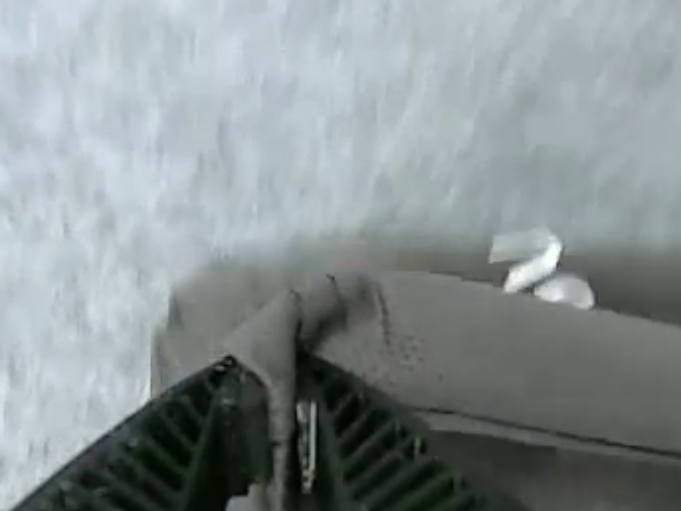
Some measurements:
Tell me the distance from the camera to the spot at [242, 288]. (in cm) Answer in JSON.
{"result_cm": 21.7}
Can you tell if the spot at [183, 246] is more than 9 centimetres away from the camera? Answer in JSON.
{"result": true}
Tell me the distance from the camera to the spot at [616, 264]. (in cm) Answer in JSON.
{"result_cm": 22.5}
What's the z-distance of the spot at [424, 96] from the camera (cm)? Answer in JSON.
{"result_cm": 22.1}
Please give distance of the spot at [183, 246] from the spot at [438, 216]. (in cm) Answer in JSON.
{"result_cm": 6.3}
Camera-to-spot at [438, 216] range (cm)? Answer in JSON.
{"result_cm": 22.2}
